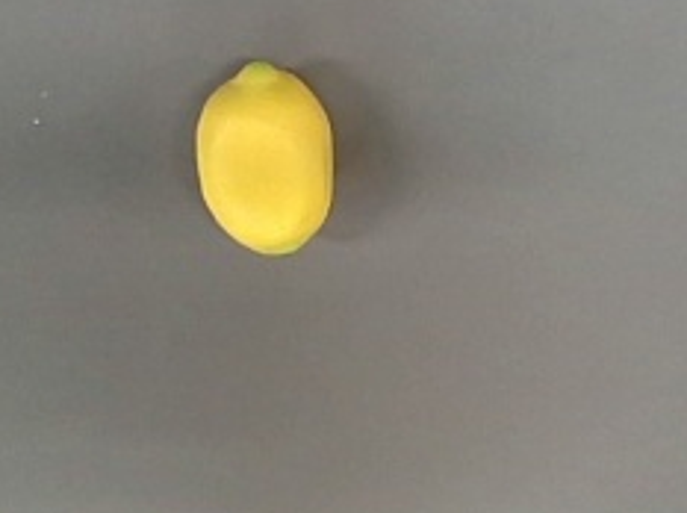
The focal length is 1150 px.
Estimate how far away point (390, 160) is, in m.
0.561
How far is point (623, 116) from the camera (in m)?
0.550
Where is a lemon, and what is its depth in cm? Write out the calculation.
Pixel: (266, 154)
Edges: (266, 60), (266, 255)
Apparent span = 255 - 60 = 195 px
Actual span ≈ 8.9 cm
Depth = focal length · actual span / apparent span = 1150 · 8.9 / 195 = 52.5 cm
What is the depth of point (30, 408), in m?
0.608
